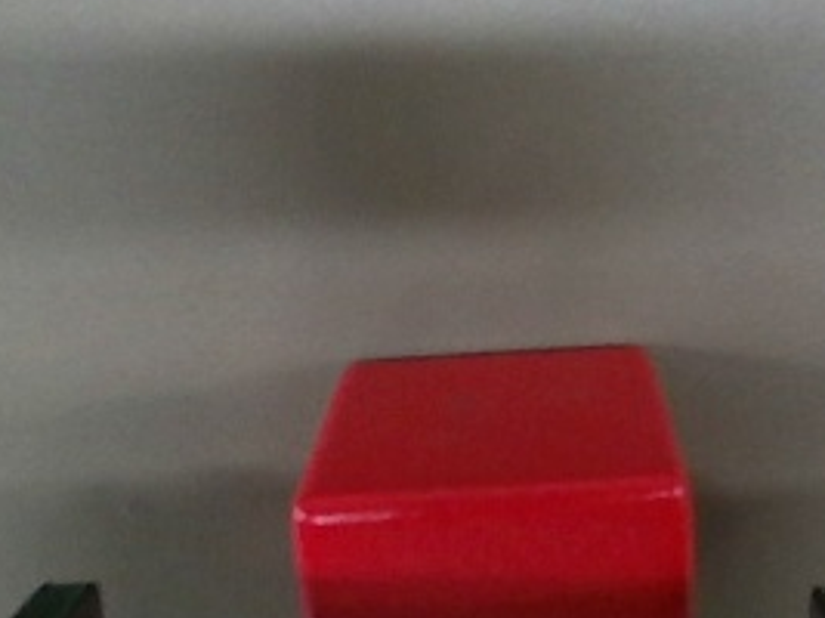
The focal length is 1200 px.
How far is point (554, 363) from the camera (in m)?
0.188
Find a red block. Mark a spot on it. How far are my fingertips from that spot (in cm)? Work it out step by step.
Where the fingertips would meet: pixel (459, 614), depth ≈ 16.4 cm
Red block: pixel (495, 502), depth ≈ 14.8 cm
Forward = object depth − fingertip depth = 14.8 − 16.4 = -1.6 cm
Right of the fingertips ≈ 0.6 cm
Down from the fingertips ≈ -2.0 cm
Total distance = √(forward² + right² + down²) = √((-1.6)² + 0.6² + (-2.0)²) = 2.6 cm
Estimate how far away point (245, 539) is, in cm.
19.8
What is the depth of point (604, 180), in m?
0.188
